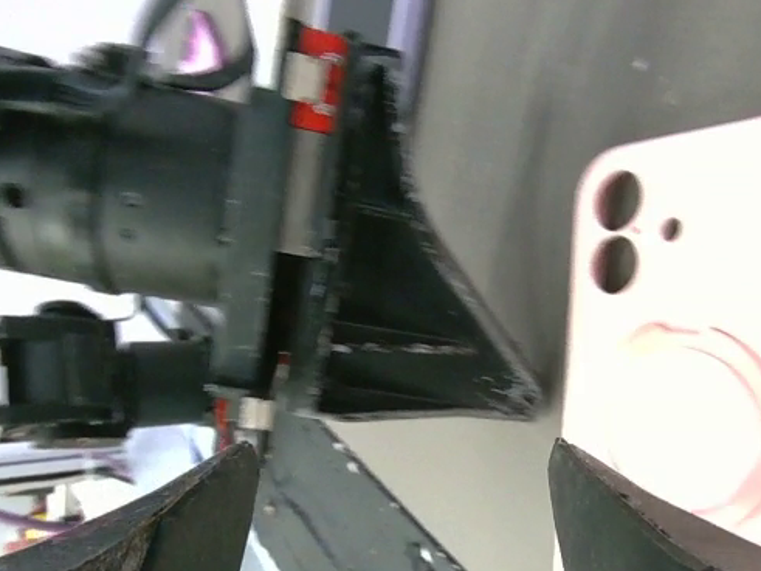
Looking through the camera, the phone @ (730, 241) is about 14.5 cm away.
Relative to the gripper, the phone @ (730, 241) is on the right.
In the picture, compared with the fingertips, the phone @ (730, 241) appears higher.
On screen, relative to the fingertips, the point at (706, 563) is lower.
